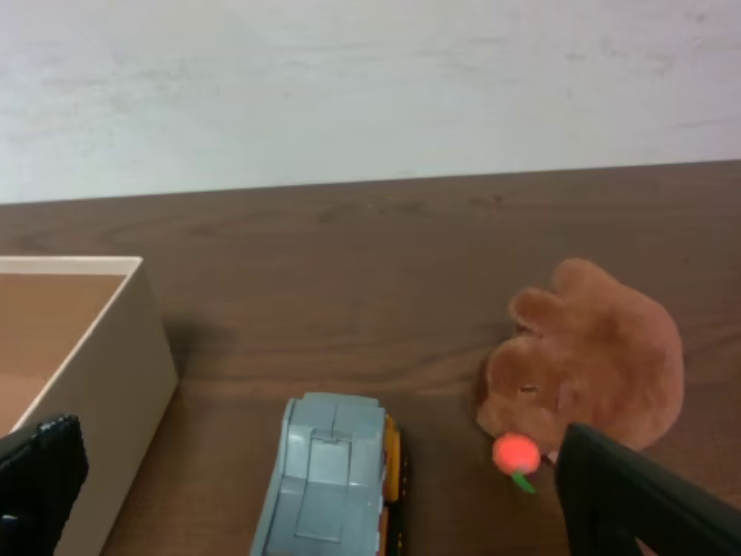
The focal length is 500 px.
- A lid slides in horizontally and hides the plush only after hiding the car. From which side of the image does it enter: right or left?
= left
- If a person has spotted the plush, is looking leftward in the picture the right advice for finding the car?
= yes
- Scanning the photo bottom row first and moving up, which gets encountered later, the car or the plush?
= the plush
